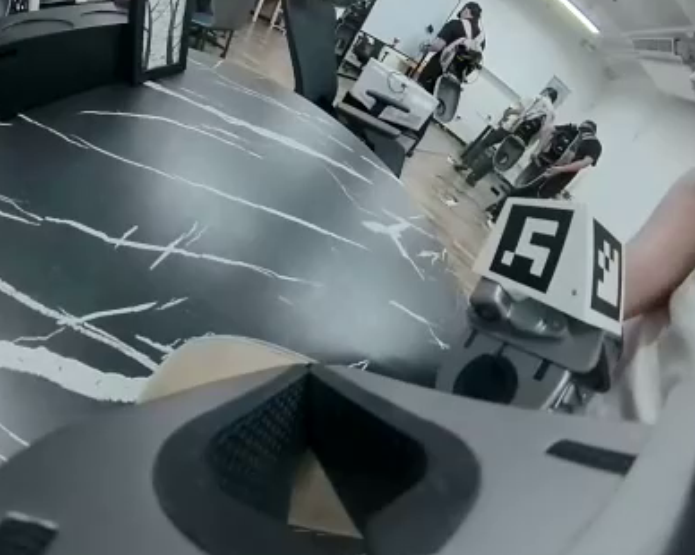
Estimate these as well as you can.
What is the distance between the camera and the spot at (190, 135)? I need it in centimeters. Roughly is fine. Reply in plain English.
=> The spot at (190, 135) is at a depth of 23 cm.
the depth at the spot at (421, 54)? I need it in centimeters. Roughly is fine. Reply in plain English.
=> The range from the camera to the spot at (421, 54) is 243 cm.
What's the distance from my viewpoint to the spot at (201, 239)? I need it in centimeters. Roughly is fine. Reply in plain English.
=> The spot at (201, 239) has a depth from the camera of 18 cm.
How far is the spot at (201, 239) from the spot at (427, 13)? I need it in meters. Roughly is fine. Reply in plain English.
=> Between the spot at (201, 239) and the spot at (427, 13), the distance is 3.22 m.
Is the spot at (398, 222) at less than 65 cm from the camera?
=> yes
